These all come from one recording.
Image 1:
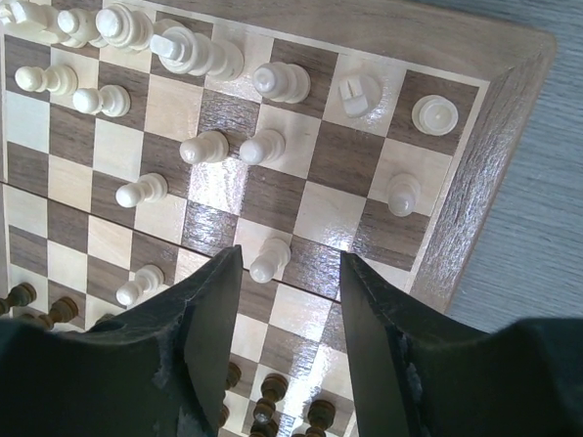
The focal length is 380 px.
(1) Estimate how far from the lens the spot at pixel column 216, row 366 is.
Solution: Approx. 0.103 m
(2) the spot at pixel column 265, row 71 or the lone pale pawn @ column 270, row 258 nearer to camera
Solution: The spot at pixel column 265, row 71
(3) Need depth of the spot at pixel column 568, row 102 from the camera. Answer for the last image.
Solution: Approx. 0.170 m
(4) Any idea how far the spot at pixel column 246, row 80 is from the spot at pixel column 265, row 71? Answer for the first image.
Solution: Approx. 0.048 m
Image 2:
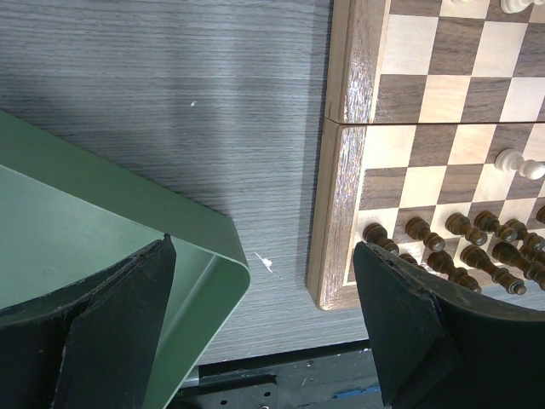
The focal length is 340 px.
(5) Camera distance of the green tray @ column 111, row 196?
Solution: Approx. 0.162 m
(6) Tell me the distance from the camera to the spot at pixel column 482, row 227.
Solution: Approx. 0.248 m
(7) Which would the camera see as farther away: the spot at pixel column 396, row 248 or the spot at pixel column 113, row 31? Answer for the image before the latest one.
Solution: The spot at pixel column 396, row 248
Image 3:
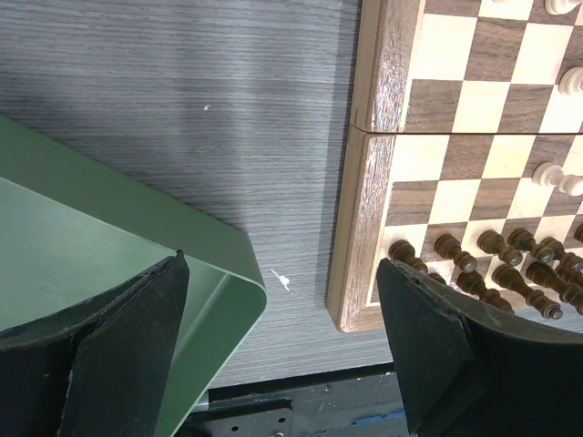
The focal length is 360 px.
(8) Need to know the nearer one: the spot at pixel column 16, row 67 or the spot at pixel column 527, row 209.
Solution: The spot at pixel column 16, row 67
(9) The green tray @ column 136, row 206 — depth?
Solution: Approx. 0.171 m
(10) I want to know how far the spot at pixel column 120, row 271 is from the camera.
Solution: Approx. 0.221 m
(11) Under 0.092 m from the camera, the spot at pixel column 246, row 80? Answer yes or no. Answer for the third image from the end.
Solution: No
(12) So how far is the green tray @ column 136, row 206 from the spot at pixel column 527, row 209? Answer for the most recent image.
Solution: Approx. 0.245 m
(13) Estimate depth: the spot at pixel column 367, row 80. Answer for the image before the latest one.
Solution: Approx. 0.187 m
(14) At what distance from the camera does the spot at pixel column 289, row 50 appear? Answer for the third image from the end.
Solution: Approx. 0.172 m
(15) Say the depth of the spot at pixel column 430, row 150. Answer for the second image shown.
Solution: Approx. 0.216 m
